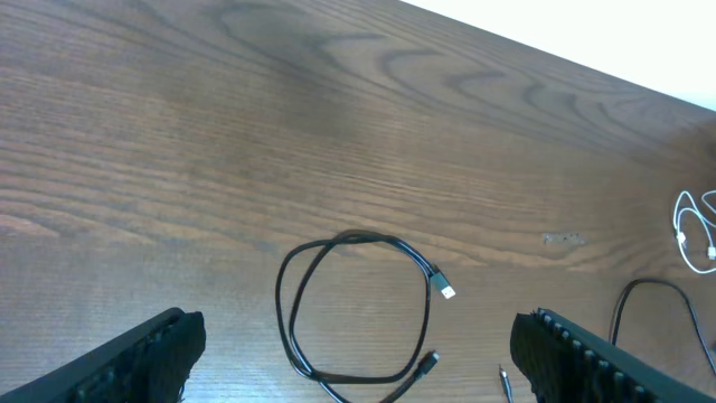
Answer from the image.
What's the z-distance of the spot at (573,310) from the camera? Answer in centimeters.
50.4 centimeters
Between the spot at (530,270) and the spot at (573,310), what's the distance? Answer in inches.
3.6 inches
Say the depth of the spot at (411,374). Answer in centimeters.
39.9 centimeters
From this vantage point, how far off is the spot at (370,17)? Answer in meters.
0.468 meters
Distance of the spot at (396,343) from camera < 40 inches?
yes
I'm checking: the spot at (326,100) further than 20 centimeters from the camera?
yes
